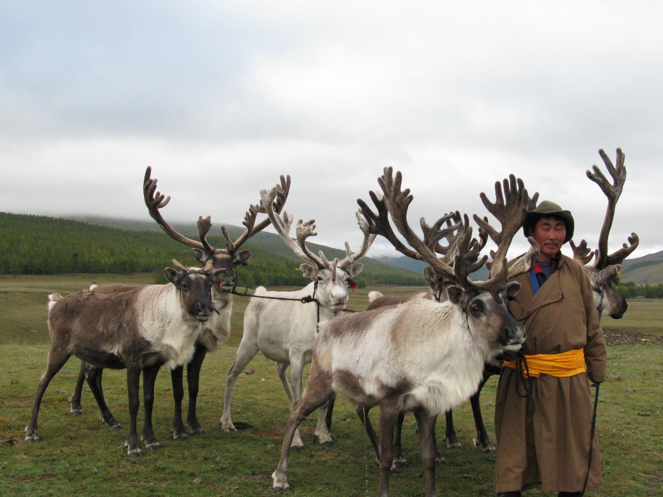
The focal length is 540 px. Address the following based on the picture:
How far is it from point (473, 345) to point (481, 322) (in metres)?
0.29

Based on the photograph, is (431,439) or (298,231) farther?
(298,231)

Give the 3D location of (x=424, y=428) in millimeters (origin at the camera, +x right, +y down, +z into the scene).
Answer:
(1038, 2009, 5827)

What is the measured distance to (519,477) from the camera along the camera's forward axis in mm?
5373

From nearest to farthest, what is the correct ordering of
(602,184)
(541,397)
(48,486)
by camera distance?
(541,397)
(48,486)
(602,184)

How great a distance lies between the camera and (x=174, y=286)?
876 centimetres

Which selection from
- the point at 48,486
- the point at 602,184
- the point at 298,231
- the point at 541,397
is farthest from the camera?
the point at 298,231

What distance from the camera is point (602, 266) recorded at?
9181mm

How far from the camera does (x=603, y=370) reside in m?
5.64

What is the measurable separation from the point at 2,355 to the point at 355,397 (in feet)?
48.7

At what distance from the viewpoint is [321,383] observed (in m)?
6.64

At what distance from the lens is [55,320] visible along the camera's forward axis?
29.9 feet

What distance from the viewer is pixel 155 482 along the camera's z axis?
6.78m

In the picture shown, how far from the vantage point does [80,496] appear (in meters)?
6.24

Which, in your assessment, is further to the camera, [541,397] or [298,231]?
[298,231]

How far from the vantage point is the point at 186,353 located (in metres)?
8.51

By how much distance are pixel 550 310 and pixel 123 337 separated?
6.30m

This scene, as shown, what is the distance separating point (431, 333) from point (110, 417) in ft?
20.4

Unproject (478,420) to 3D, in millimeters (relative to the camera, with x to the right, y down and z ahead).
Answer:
(2295, 2693, 8106)

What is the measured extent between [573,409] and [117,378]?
11.6 m

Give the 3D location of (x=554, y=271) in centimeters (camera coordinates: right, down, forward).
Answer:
(250, 26, 583)

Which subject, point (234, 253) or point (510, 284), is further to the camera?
point (234, 253)

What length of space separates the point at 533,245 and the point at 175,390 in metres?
6.22
